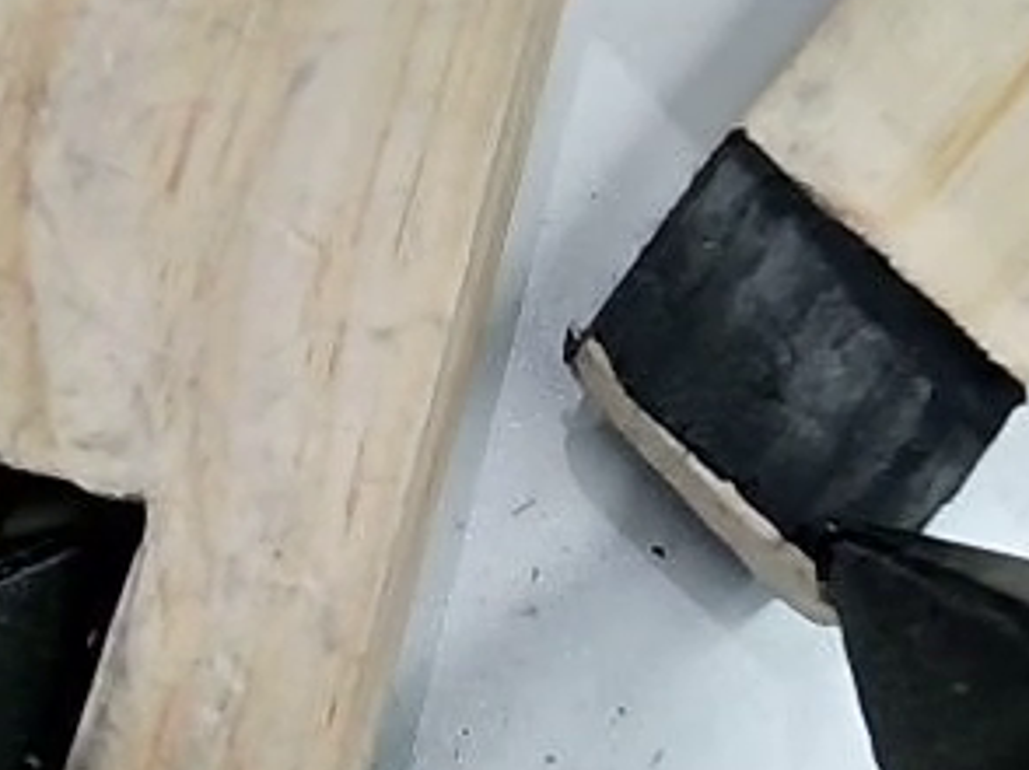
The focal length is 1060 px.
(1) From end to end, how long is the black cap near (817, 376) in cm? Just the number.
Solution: 3.5
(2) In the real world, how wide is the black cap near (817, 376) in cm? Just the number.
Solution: 2.4
